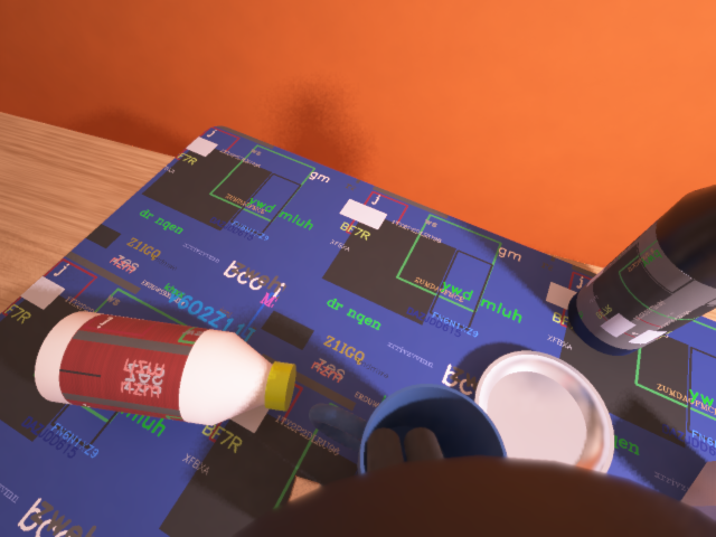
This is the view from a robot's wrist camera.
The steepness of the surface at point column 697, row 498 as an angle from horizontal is 90 degrees.
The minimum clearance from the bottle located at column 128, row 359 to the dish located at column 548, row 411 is 12.6 centimetres.
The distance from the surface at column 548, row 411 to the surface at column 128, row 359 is 28.4 centimetres.
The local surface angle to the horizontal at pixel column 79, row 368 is 27 degrees.
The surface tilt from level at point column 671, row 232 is 90 degrees.
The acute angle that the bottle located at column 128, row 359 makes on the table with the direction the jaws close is 8 degrees.
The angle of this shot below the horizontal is 58 degrees.
